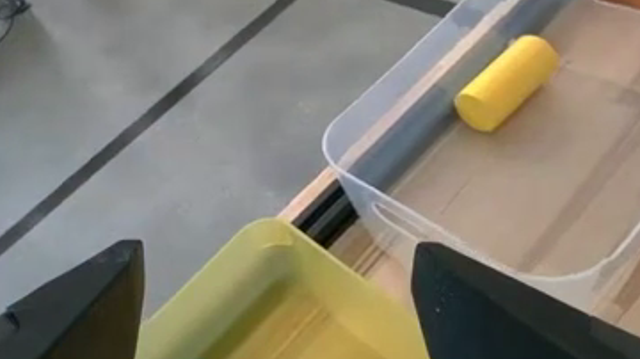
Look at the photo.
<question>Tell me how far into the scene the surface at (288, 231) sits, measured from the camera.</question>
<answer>~29.4 cm</answer>
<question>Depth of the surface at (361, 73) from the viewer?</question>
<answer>~175.6 cm</answer>
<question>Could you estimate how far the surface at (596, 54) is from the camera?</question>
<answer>~39.8 cm</answer>
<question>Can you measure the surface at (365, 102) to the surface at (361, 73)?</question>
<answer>~146.6 cm</answer>
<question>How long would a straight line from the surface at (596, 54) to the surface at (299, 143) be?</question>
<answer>~126.4 cm</answer>
